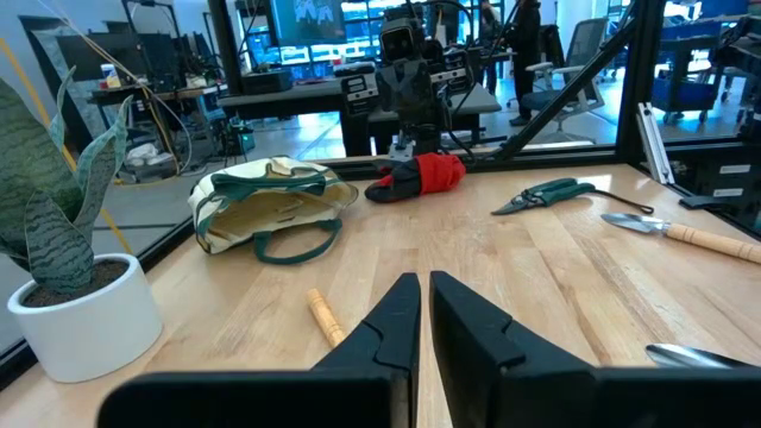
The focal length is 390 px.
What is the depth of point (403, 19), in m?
0.529
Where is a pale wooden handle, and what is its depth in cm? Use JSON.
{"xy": [722, 244], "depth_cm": 40.2}
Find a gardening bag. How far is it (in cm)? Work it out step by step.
Position in the image: (268, 195)
Endpoints: (191, 196), (340, 220)
Apparent size = √((340 − 191)² + (220 − 196)²) = 151 px
Physical size ≈ 20.6 cm
Distance = focal length × physical size / apparent size = 390 × 20.6 / 151 = 53.2 cm
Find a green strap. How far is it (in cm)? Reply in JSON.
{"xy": [331, 225], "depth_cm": 55.8}
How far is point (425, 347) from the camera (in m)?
0.320
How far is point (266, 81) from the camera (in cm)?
106.5
